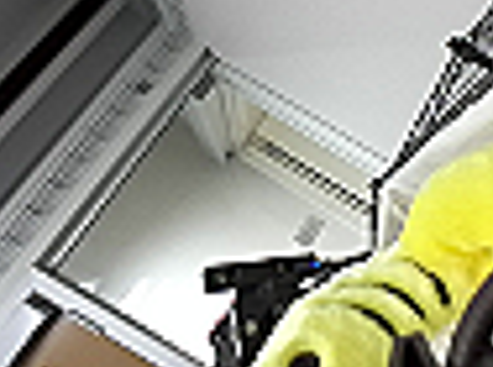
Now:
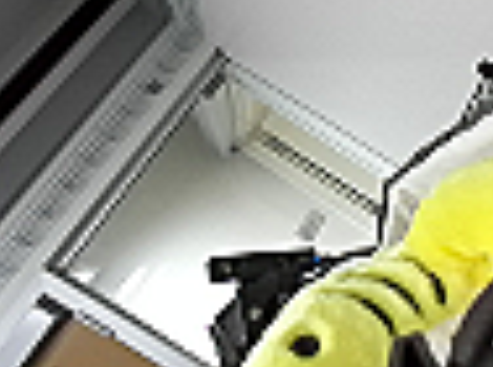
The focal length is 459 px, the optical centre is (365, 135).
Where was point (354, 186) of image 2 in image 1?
[353, 191]
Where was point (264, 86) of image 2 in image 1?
[254, 86]
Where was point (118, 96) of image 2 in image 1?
[107, 96]
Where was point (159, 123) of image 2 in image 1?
[149, 123]
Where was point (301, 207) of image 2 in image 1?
[299, 212]
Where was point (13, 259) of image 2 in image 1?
[2, 258]
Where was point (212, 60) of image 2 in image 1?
[201, 60]
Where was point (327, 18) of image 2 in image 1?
[306, 7]
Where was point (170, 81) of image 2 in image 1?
[159, 81]
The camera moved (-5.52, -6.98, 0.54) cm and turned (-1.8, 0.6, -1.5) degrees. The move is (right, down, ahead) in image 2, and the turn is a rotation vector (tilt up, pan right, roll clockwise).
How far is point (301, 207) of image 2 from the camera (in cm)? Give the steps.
In image 1: (299, 212)
Lens distortion: small
Corrected for the turn = (299, 212) rotated by (1.8, -0.6, 1.5) degrees = (293, 196)
Parallax in y = 196 − 207 = -11 px
Pixels from centre = 196 − 135 = 61 px
Depth = (focal length × move down − pixels from centre × move ahead) / parallax = (459 × (-6.98) − 61 × 0.54) / (-11) = (-3203.82 − 32.94) / (-11) = -3236.76 / (-11) = 294.3 cm
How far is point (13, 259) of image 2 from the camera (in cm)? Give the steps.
In image 1: (2, 258)
Lens distortion: small
Corrected for the turn = (2, 258) rotated by (1.8, -0.6, 1.5) degrees = (-6, 234)
Parallax in y = 234 − 259 = -25 px
Pixels from centre = 234 − 135 = 99 px
Depth = (focal length × move down − pixels from centre × move ahead) / parallax = (459 × (-6.98) − 99 × 0.54) / (-25) = (-3203.82 − 53.46) / (-25) = -3257.28 / (-25) = 130.3 cm
